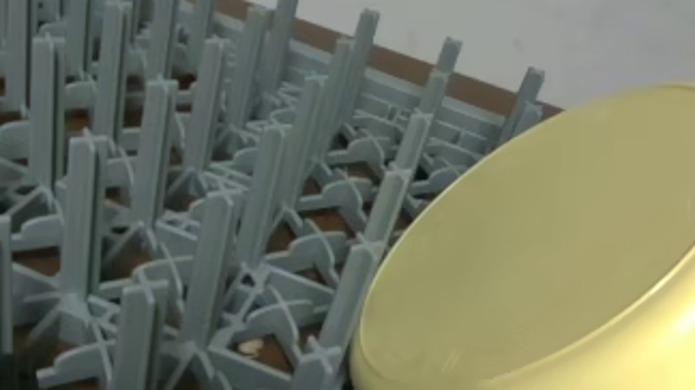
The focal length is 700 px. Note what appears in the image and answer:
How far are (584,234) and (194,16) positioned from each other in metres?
0.321

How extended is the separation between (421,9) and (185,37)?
21.6 cm

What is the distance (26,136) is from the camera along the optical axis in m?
0.360

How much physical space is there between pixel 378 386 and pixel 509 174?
109 millimetres

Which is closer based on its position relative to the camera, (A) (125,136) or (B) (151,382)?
(B) (151,382)

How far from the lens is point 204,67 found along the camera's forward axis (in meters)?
0.345

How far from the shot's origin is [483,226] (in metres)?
0.272

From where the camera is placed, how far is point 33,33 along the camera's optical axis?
15.40 inches

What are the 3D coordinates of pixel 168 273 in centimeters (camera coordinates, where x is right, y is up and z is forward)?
(-7.7, -3.3, 30.7)

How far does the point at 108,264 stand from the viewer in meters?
0.313

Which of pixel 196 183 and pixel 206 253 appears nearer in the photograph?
pixel 206 253

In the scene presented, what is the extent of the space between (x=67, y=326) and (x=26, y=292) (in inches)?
1.04

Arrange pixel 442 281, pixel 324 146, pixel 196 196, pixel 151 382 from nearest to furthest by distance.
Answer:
pixel 151 382
pixel 442 281
pixel 196 196
pixel 324 146

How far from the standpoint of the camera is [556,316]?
196 millimetres

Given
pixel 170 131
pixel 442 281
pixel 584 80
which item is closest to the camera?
pixel 442 281

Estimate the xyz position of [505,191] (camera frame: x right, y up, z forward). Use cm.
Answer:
(6.4, 0.2, 28.2)

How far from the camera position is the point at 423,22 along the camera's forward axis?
0.601m

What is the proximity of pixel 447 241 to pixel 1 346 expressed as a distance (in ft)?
0.537

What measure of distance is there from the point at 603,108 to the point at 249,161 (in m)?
0.197

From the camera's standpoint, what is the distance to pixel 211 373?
0.280 m

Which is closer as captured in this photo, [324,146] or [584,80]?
[324,146]

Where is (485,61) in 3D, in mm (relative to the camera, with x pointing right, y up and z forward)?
(122, 119, 605)

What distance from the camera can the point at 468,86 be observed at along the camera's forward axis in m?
0.597
